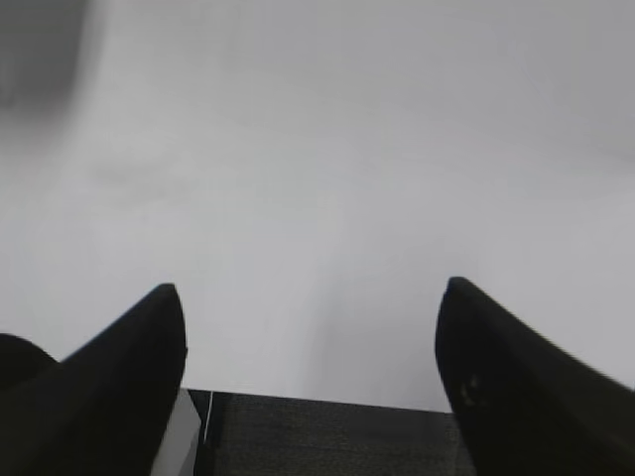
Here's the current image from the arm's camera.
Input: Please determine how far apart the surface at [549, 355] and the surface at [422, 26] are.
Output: They're about 32.7 centimeters apart.
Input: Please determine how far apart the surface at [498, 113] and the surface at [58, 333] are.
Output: They're about 34.6 centimeters apart.
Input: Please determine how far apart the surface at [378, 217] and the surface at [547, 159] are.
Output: They're about 13.4 centimeters apart.
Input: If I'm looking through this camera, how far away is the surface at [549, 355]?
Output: It's about 8.5 centimeters away.
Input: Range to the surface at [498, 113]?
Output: Around 36.3 centimeters.
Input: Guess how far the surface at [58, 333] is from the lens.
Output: About 32.8 centimeters.
